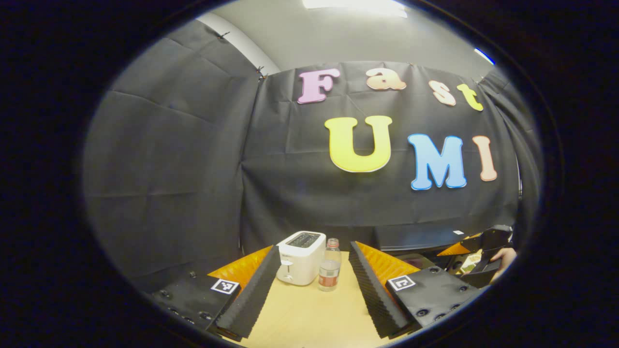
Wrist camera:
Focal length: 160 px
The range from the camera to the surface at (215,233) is 66 cm.
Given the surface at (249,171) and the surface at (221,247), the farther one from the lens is the surface at (249,171).
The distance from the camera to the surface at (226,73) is 73 cm.
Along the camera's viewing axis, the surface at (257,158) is 91 cm out.
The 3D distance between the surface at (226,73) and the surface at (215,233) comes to 117 cm.
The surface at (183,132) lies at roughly 54 cm from the camera.
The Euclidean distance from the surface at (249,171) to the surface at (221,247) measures 54 cm.
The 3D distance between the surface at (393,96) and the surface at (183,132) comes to 120 cm.
